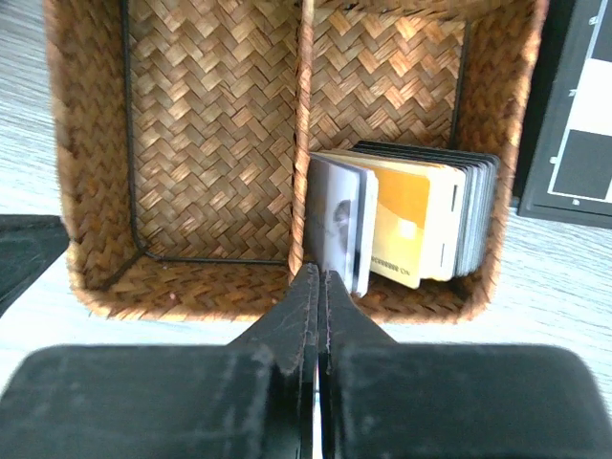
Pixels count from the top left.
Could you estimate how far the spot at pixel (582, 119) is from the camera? It's about 213 millimetres away.
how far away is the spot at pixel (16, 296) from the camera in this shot Maybe 129 millimetres.
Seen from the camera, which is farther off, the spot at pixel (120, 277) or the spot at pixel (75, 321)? The more distant is the spot at pixel (75, 321).
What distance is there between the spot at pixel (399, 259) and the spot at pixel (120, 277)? The distance is about 141 millimetres.
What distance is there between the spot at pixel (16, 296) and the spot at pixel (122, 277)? It's about 88 millimetres.
